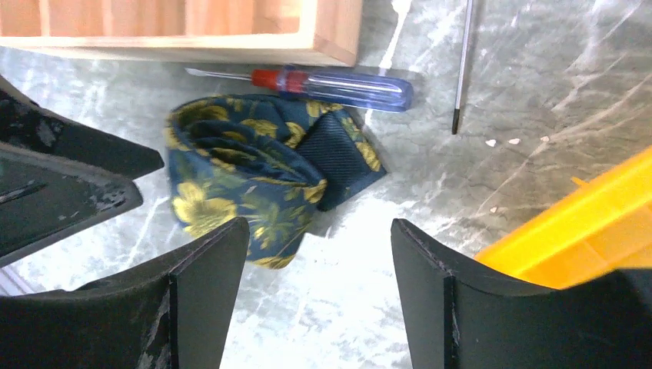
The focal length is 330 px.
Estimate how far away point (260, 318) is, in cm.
26.1
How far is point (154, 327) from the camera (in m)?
0.071
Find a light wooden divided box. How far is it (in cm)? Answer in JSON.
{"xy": [121, 36], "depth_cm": 21.9}
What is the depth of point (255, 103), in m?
0.217
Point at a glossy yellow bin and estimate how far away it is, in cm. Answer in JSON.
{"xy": [596, 221], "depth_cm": 10.7}
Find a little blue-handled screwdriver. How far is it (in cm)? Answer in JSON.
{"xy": [358, 90], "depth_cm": 18.4}
